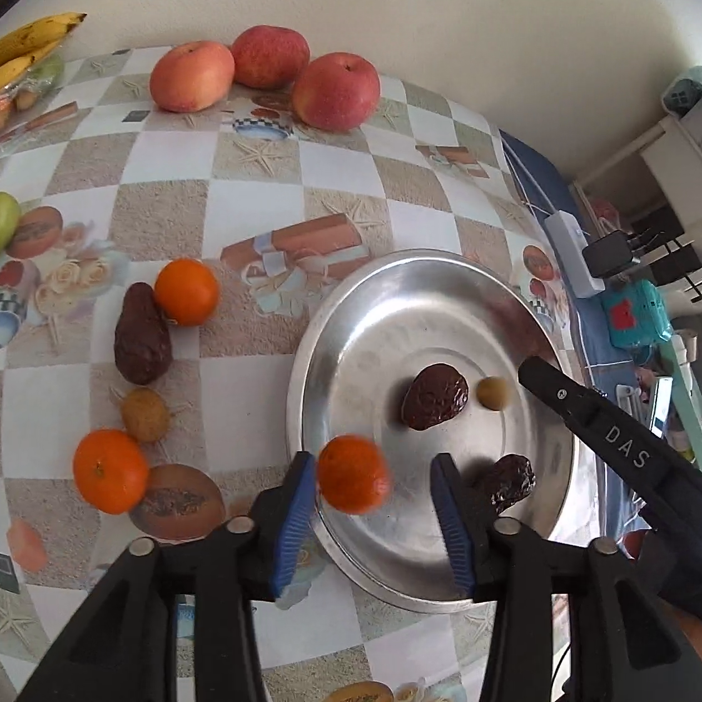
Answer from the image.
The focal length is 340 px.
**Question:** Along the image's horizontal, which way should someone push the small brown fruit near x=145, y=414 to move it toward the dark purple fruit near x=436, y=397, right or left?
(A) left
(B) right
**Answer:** B

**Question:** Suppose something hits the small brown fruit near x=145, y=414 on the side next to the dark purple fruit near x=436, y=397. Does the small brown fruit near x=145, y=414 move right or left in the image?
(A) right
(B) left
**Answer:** B

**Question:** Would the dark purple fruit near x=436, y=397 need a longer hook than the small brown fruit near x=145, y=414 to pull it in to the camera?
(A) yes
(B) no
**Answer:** A

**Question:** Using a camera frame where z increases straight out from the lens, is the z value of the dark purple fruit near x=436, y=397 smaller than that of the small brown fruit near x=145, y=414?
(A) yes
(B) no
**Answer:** B

